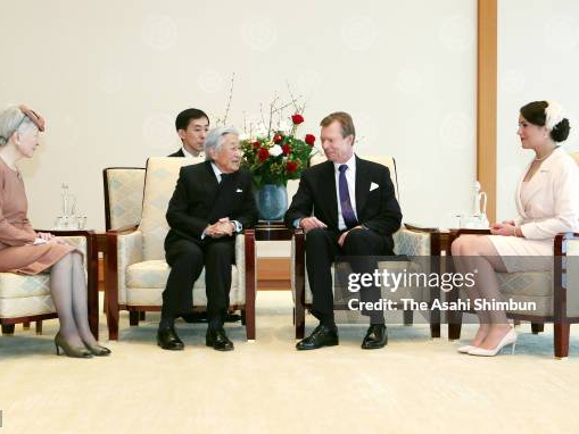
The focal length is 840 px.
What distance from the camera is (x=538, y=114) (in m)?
4.58

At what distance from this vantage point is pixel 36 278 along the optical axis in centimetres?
449

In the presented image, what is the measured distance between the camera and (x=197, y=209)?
511cm

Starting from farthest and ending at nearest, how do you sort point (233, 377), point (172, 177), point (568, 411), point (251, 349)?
1. point (172, 177)
2. point (251, 349)
3. point (233, 377)
4. point (568, 411)

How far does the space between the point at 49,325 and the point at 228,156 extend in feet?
5.77

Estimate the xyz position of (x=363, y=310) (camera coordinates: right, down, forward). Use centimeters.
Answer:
(43, 54, 485)

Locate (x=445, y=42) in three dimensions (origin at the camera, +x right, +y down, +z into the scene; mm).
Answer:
(1419, -1591, 7653)

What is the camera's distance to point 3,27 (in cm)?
748

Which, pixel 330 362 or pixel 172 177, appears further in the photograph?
pixel 172 177

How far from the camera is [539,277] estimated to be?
4510mm

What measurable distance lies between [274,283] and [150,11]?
272 cm

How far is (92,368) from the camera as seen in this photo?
4.11 meters

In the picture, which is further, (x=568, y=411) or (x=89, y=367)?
(x=89, y=367)

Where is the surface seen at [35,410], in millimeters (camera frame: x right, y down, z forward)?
(-984, 752, 3224)

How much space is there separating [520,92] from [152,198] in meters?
3.86

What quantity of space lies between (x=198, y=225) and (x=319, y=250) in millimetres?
747

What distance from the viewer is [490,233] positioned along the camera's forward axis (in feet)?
16.0

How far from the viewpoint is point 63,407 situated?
3.28 metres

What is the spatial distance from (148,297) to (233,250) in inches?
22.3

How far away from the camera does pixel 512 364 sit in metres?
4.24

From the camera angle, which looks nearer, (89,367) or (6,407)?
(6,407)

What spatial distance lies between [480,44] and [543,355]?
12.6 feet

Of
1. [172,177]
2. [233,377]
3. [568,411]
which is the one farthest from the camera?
[172,177]
